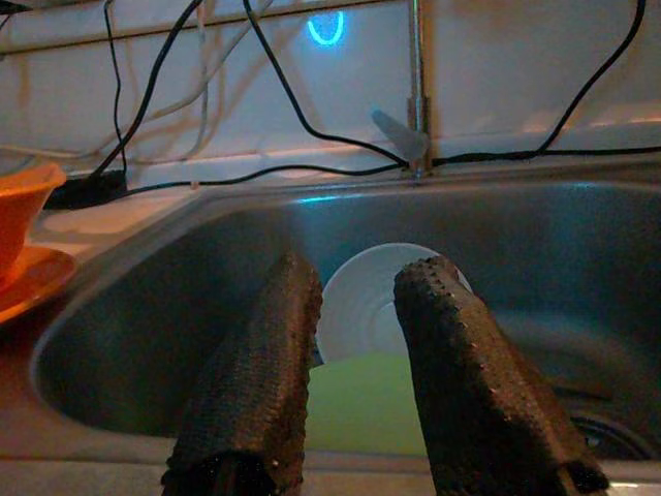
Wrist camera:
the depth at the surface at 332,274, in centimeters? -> The camera is 50.2 centimeters from the surface at 332,274.
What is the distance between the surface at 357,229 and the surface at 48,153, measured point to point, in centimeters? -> Straight line: 46.5 centimeters.
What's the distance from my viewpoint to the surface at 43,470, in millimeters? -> The depth is 128 millimeters.
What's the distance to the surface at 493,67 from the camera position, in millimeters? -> About 485 millimeters from the camera.
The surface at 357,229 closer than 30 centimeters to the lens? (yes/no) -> No.
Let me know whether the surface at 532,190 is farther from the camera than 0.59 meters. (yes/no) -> No.
